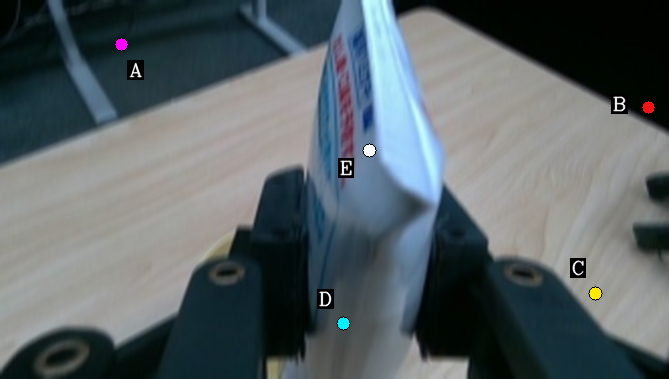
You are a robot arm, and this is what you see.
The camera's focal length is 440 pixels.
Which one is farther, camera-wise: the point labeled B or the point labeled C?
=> the point labeled B
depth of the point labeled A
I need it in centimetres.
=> 162.8 cm
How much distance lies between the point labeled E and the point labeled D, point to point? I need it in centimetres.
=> 3.2 cm
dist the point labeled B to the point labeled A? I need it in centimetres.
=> 165.9 cm
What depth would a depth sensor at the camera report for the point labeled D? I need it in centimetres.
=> 7.9 cm
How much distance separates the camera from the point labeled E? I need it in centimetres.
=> 6.8 cm
